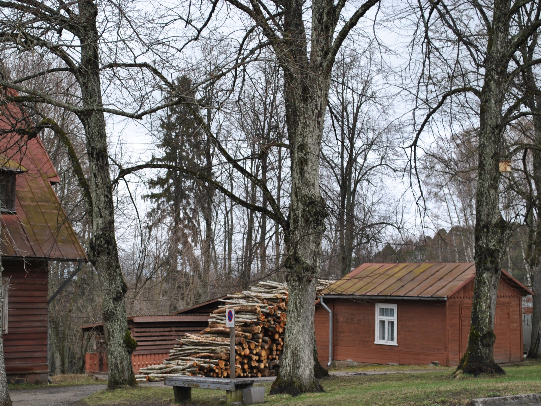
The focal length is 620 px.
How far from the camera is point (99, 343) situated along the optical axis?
91.0 feet

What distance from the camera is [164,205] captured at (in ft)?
109

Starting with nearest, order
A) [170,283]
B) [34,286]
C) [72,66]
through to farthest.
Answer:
[72,66]
[34,286]
[170,283]

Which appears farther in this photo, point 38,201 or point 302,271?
point 38,201

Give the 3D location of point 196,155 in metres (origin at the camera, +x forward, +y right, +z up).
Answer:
(18.47, -2.22, 1.41)

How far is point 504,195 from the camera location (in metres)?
22.0

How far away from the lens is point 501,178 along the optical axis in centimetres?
2426

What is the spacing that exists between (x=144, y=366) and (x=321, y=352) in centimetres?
803

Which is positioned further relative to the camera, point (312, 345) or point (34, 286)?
point (34, 286)

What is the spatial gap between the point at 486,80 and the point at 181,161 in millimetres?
9326

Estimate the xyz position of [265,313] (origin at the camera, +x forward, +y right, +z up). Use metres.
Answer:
(18.74, -0.15, -3.35)

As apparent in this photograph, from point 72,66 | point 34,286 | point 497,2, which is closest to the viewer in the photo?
point 72,66

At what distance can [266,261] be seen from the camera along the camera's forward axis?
73.4 feet

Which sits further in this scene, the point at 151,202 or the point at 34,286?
the point at 151,202

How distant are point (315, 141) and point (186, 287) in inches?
850

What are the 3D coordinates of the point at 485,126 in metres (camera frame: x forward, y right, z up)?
(15.24, 5.26, 1.88)

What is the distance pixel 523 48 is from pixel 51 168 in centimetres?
1590

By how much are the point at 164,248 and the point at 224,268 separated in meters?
7.17

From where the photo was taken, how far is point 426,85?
11.9m

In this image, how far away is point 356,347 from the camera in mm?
24765

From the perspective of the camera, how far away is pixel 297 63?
38.2 ft

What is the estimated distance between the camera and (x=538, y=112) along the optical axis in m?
16.7

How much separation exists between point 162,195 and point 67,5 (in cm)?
2301
